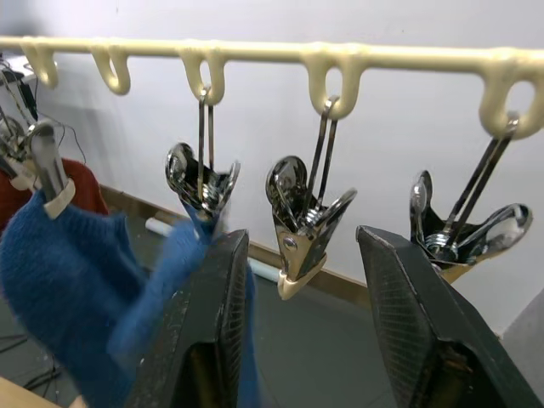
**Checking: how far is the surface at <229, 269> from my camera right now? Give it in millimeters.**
The surface at <229, 269> has a depth from the camera of 78mm.

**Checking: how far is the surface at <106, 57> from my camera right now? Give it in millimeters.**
The surface at <106, 57> has a depth from the camera of 178mm.

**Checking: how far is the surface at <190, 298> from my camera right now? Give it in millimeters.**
The surface at <190, 298> has a depth from the camera of 70mm.

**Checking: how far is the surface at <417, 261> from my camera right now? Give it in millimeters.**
The surface at <417, 261> has a depth from the camera of 76mm.

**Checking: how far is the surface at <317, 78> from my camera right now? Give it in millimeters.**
The surface at <317, 78> has a depth from the camera of 149mm.

